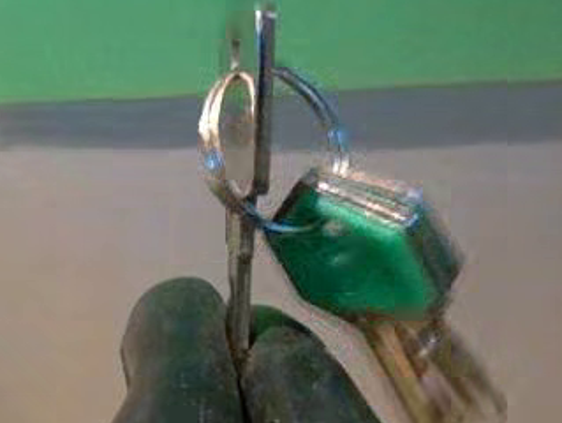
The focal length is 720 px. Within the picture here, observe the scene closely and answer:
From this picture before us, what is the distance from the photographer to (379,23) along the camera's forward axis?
487 millimetres

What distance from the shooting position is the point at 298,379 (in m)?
0.073

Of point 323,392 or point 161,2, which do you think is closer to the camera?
point 323,392

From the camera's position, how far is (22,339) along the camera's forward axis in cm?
74.0

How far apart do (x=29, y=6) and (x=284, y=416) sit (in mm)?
493

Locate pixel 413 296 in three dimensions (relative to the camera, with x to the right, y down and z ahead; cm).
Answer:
(1.6, 1.1, 9.0)

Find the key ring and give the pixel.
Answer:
(212, 131)

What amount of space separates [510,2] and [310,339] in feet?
1.438

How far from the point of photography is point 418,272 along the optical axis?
0.292 feet

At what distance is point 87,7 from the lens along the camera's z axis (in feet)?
1.620

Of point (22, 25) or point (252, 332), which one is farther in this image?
point (22, 25)

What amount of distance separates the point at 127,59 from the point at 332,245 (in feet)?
1.478

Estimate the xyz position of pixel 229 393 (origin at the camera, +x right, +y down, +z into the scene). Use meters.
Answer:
(-0.005, 0.019, 0.071)

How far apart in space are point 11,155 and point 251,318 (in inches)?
21.60

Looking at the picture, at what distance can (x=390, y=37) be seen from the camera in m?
0.492

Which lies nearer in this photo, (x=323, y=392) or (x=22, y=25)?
(x=323, y=392)

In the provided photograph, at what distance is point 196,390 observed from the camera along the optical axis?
0.223 feet

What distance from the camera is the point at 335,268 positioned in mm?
94
